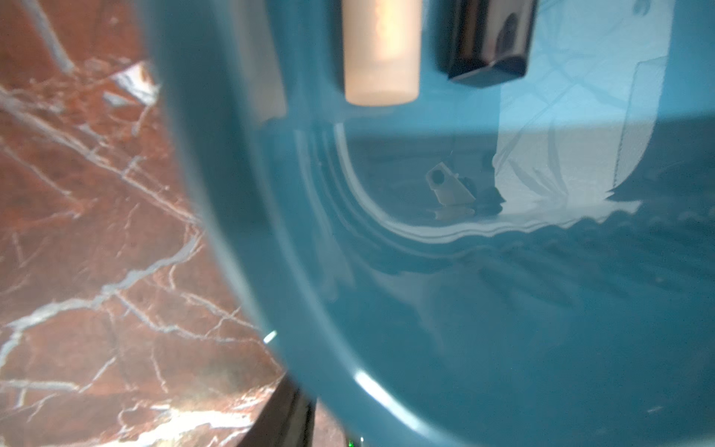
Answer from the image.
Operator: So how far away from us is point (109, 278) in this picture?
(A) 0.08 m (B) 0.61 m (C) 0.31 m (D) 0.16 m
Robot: A
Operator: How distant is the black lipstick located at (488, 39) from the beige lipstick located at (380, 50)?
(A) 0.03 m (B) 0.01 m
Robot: A
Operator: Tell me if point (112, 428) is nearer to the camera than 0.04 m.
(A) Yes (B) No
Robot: B
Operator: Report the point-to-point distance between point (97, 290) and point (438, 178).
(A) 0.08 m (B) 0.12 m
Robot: B
